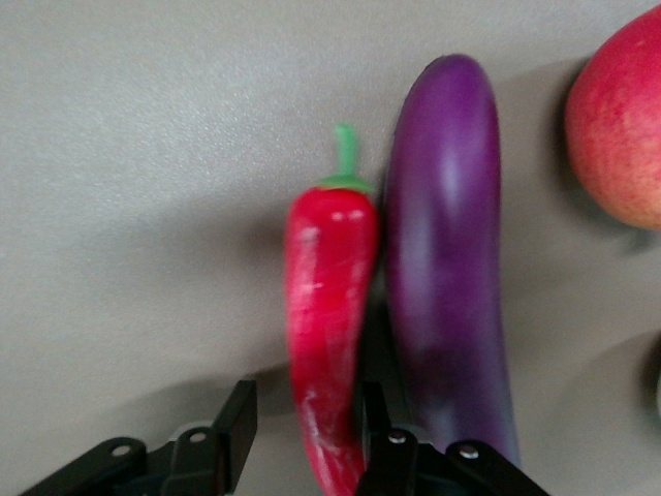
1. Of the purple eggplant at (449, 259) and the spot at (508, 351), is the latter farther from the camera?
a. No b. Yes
b
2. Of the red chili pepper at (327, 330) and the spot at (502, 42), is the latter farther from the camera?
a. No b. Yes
b
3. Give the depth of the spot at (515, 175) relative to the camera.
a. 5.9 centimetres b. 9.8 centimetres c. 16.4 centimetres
c
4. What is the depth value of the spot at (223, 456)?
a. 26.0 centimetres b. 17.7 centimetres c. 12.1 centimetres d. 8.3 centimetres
c
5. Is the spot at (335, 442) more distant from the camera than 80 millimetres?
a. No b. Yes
b
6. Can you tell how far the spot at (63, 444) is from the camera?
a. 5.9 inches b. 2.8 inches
a
